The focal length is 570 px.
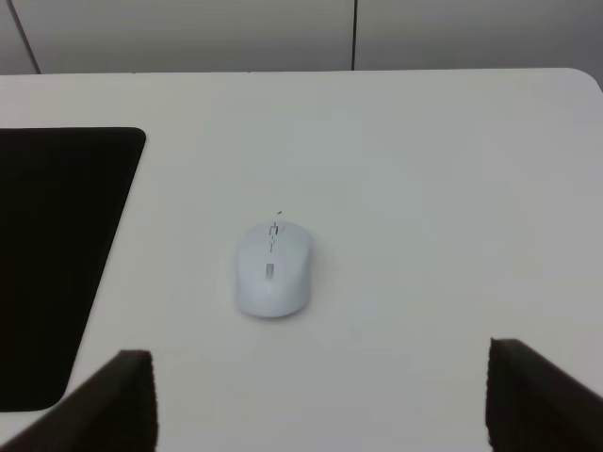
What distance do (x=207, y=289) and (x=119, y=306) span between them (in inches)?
2.69

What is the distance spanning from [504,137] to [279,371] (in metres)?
0.328

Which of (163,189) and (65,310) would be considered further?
(163,189)

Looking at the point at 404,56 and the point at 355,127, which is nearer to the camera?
the point at 355,127

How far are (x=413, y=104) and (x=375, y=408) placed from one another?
0.339 metres

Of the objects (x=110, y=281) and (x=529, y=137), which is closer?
(x=110, y=281)

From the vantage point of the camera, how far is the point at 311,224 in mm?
499

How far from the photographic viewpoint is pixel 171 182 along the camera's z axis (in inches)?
21.13

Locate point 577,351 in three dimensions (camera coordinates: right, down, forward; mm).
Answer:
(194, 89, 413)

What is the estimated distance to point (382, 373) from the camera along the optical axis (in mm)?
405

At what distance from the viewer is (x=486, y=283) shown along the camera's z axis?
454mm

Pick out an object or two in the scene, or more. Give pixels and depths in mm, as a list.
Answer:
- white bench [452,169]: 540 mm
- mouse [272,268]: 429 mm

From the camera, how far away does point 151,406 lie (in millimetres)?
116

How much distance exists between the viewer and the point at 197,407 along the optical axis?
39.1 centimetres

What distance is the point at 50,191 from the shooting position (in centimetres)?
52.9

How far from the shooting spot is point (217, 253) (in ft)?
1.573

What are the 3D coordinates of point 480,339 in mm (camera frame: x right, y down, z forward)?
(128, 82, 421)

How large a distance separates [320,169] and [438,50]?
0.270 meters
